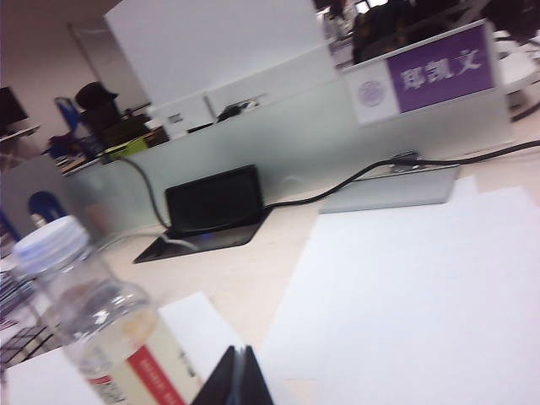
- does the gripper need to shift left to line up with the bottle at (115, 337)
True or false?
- True.
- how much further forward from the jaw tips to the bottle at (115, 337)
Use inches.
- 4 inches along the approach axis.
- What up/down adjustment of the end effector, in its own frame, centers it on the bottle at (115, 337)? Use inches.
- Move 5 inches down.
